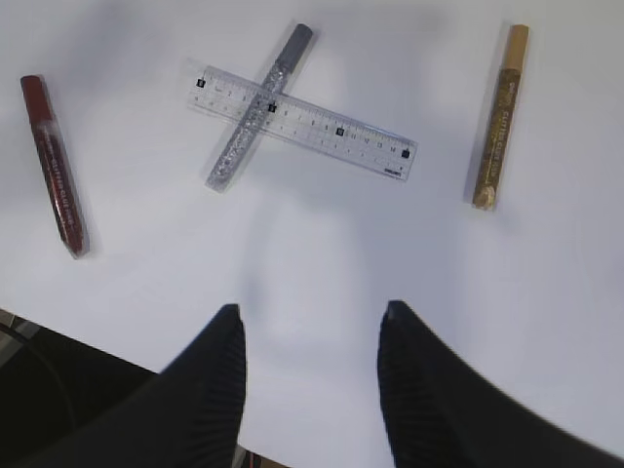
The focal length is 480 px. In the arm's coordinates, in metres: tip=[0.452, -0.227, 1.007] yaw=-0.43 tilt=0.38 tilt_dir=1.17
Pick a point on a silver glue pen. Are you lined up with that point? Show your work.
Silver glue pen: pixel (258, 106)
Going straight down, the gripper lands at: (307, 236)
Offset right in the image ≈ -0.034 m
Offset up in the image ≈ 0.092 m
Image right, in the arm's axes = (cos(yaw), sin(yaw)) = (cos(-0.43), sin(-0.43)) = (0.909, -0.417)
Image up, in the arm's axes = (-sin(yaw), cos(yaw)) = (0.417, 0.909)
Move = offset right × image right + offset up × image up = -0.034 × (0.909, -0.417) + 0.092 × (0.417, 0.909) = (0.007, 0.098) m
Target = tip + move = (0.452, -0.227) + (0.007, 0.098) = (0.459, -0.129) m
Distance to move = √(0.007² + 0.098²) = 0.098 m
Lined up (within 0.02 m)? 0.098 ≥ 0.02, so no
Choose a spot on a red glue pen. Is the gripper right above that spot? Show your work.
Red glue pen: pixel (55, 165)
Going straight down, the gripper lands at: (307, 236)
Offset right in the image ≈ -0.172 m
Offset up in the image ≈ 0.050 m
Image right, in the arm's axes = (cos(yaw), sin(yaw)) = (cos(-0.43), sin(-0.43)) = (0.909, -0.417)
Image up, in the arm's axes = (-sin(yaw), cos(yaw)) = (0.417, 0.909)
Move = offset right × image right + offset up × image up = -0.172 × (0.909, -0.417) + 0.050 × (0.417, 0.909) = (-0.135, 0.117) m
Target = tip + move = (0.452, -0.227) + (-0.135, 0.117) = (0.317, -0.110) m
Distance to move = √((-0.135)² + 0.117²) = 0.179 m
Lined up (within 0.02 m)? 0.179 ≥ 0.02, so no
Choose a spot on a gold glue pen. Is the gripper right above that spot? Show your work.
Gold glue pen: pixel (500, 115)
Going straight down, the gripper lands at: (307, 236)
Offset right in the image ≈ 0.135 m
Offset up in the image ≈ 0.085 m
Image right, in the arm's axes = (cos(yaw), sin(yaw)) = (cos(-0.43), sin(-0.43)) = (0.909, -0.417)
Image up, in the arm's axes = (-sin(yaw), cos(yaw)) = (0.417, 0.909)
Move = offset right × image right + offset up × image up = 0.135 × (0.909, -0.417) + 0.085 × (0.417, 0.909) = (0.158, 0.021) m
Target = tip + move = (0.452, -0.227) + (0.158, 0.021) = (0.610, -0.206) m
Distance to move = √(0.158² + 0.021²) = 0.159 m
Lined up (within 0.02 m)? 0.159 ≥ 0.02, so no
